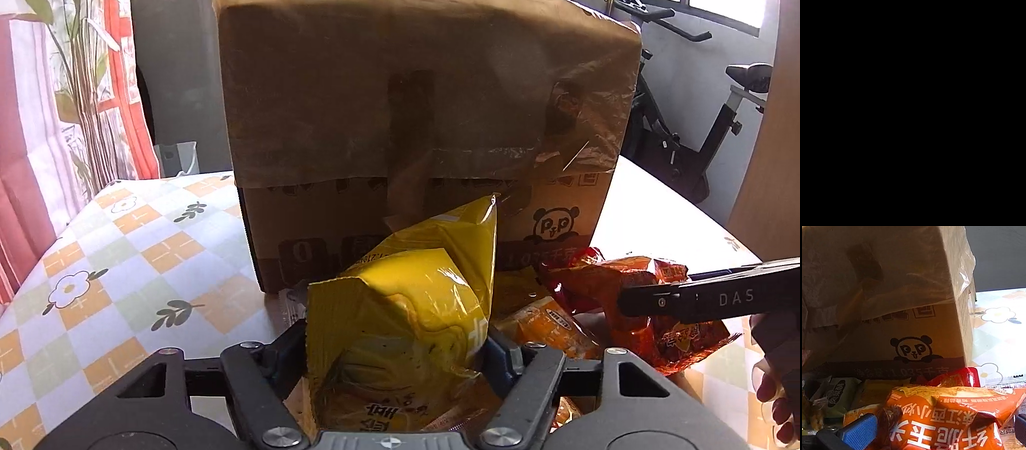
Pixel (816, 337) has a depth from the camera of 0.257 meters.
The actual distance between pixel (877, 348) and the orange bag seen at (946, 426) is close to 0.146 meters.
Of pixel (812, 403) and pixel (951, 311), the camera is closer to pixel (951, 311).
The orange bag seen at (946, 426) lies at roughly 0.115 meters from the camera.
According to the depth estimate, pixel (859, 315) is 0.209 meters from the camera.
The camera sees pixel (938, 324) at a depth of 0.202 meters.
